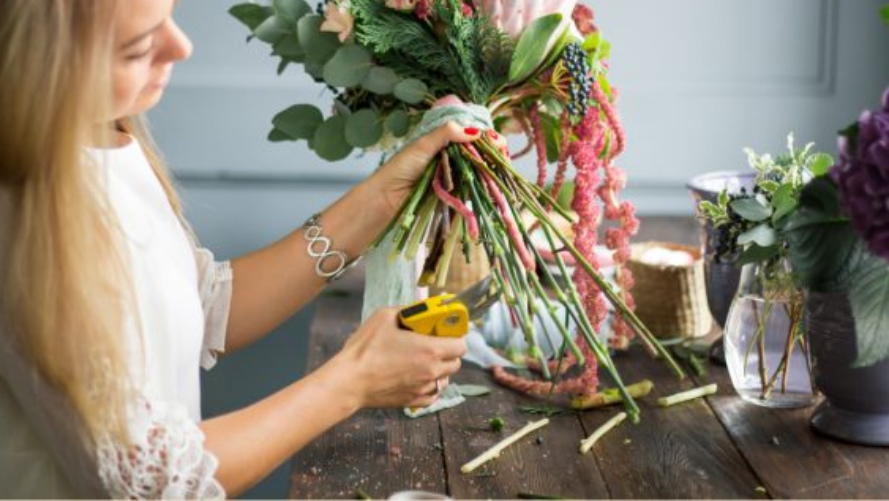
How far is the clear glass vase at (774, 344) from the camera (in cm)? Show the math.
Edge pixels: (751, 264), (775, 408)
Real size ≈ 16.7 cm
Size in pixels = sqrt((775 - 751)^2 + (408 - 264)^2) = 146 px
Focal length ≈ 1200 px
Depth = focal length * real size / size in pixels = 1200 * 16.7 / 146 = 137.3 cm
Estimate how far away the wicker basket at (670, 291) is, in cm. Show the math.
Edge pixels: (670, 243), (670, 340)
Real size ≈ 13.5 cm
Size in pixels = 340 - 243 = 97 px
Depth = focal length * real size / size in pixels = 1200 * 13.5 / 97 = 167.0 cm
